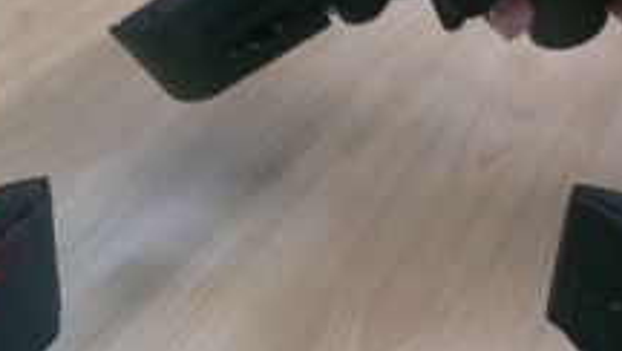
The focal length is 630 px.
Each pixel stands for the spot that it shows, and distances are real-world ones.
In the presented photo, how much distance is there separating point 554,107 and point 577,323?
0.925 ft

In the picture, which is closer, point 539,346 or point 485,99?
point 539,346

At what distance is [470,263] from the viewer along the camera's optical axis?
0.265 meters

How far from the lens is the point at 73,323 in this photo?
0.200 meters

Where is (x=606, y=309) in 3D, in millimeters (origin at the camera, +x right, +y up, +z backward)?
(40, -18, -88)

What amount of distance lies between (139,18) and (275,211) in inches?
5.61

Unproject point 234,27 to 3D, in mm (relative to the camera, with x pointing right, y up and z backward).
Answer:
(-15, 28, -120)

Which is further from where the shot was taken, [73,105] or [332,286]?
[73,105]

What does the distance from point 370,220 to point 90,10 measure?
17.8 cm

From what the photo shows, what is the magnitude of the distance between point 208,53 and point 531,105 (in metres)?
0.264

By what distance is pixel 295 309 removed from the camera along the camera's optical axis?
0.227 metres

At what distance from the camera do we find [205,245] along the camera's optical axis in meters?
0.236

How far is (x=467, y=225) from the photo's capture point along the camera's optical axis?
0.279 metres

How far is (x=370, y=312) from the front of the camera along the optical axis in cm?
23.6

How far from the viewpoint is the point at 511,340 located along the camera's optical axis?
0.803 ft

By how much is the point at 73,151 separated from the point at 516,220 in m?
0.196

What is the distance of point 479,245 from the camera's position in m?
0.273

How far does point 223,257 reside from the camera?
0.769ft

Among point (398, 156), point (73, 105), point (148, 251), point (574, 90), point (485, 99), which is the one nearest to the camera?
point (148, 251)

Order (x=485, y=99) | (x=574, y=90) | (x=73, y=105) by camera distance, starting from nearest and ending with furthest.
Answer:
(x=73, y=105) < (x=485, y=99) < (x=574, y=90)

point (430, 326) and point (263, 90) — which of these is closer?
point (430, 326)

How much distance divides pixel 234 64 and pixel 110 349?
11.9 centimetres

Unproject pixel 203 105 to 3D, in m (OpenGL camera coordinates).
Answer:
(-0.050, 0.032, -0.286)
